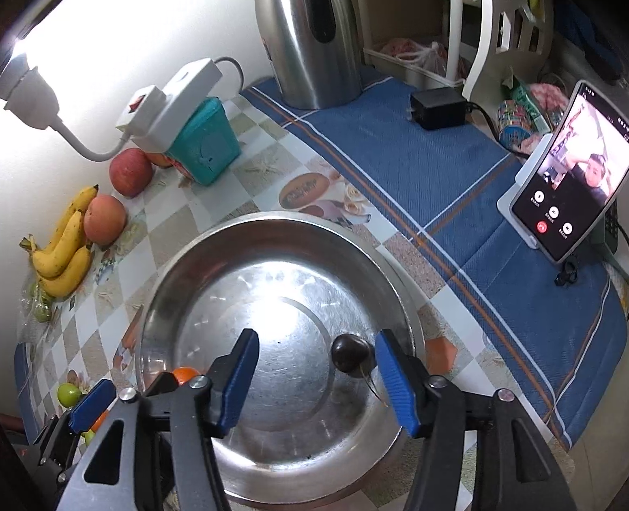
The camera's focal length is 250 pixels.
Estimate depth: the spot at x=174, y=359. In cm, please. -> Approx. 19.0 cm.
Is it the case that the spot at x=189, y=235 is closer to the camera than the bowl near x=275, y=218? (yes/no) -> No.
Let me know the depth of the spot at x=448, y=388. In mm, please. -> Approx. 65 mm.
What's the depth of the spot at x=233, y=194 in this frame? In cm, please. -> Approx. 25.9 cm.
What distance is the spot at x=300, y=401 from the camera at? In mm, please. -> Approx. 165 mm.
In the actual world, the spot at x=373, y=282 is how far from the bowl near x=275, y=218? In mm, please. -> Approx. 90 mm.
